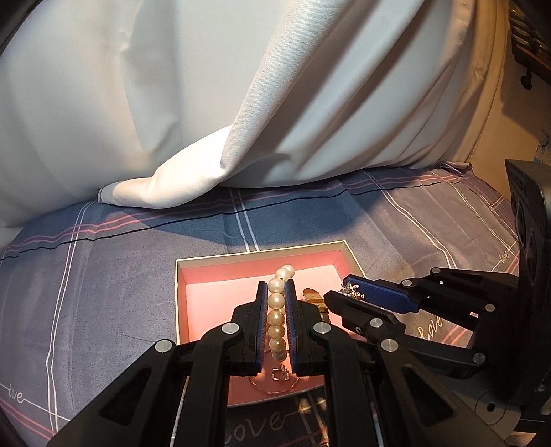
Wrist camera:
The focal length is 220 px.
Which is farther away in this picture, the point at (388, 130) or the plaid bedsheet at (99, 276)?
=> The point at (388, 130) lies farther out.
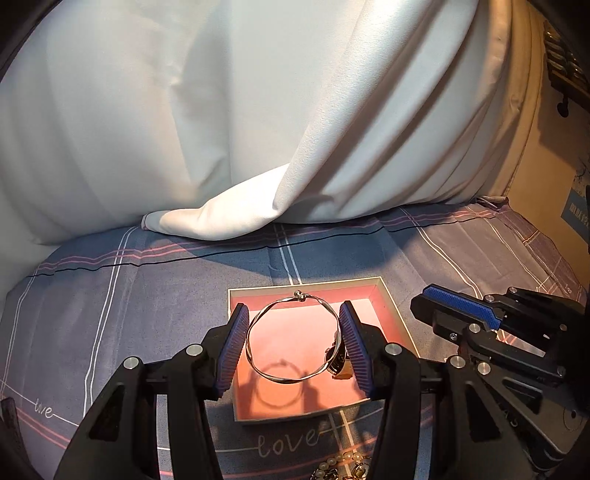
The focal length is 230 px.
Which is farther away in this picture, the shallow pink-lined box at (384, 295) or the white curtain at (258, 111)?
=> The shallow pink-lined box lies farther out.
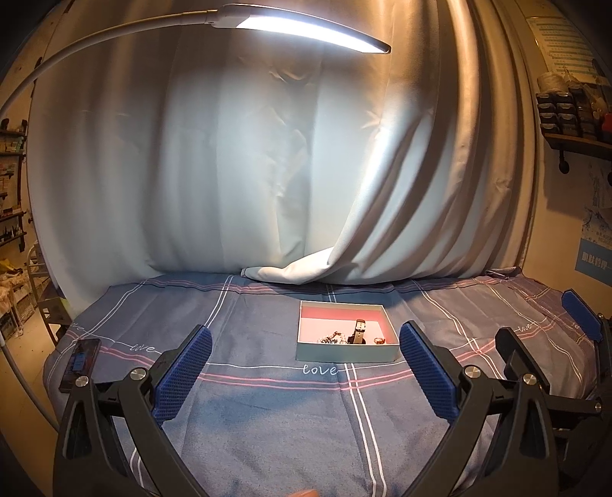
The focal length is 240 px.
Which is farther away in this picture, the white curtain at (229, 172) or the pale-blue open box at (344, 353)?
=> The white curtain lies farther out.
